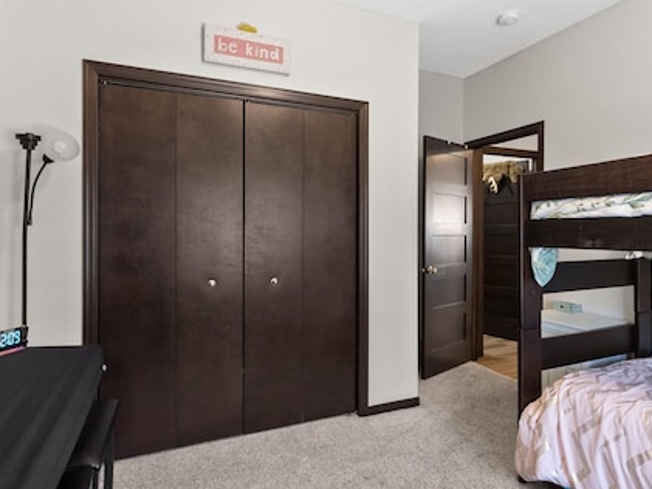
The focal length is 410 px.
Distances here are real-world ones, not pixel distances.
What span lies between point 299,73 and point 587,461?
2.43 m

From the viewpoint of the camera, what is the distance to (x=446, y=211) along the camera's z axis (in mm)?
3501

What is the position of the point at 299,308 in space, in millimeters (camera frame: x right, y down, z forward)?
(-159, 403, 2527)

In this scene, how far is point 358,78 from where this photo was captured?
2.67 m

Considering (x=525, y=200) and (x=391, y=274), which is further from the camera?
(x=391, y=274)

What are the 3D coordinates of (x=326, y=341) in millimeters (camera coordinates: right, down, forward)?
(5, 625, 2602)

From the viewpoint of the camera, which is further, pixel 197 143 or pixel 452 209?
pixel 452 209

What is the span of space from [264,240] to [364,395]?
1213mm

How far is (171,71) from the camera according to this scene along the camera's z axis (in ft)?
7.28

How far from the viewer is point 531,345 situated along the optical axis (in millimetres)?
1896

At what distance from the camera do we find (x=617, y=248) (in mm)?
1493

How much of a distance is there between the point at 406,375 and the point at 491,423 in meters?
0.60

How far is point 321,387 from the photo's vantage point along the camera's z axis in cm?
259

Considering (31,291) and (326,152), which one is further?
(326,152)

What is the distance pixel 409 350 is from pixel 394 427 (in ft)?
1.75

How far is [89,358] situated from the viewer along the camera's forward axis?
155 cm

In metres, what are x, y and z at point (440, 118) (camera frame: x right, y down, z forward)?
(1.06, -1.16, 3.74)

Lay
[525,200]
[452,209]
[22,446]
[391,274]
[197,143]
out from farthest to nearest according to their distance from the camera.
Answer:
[452,209] > [391,274] > [197,143] > [525,200] > [22,446]

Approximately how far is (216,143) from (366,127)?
97 centimetres

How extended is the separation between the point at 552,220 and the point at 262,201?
1527mm

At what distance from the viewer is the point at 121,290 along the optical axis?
84.3 inches

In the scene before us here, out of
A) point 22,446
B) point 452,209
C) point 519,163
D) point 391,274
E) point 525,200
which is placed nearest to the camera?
point 22,446

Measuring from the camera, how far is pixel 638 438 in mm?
1406
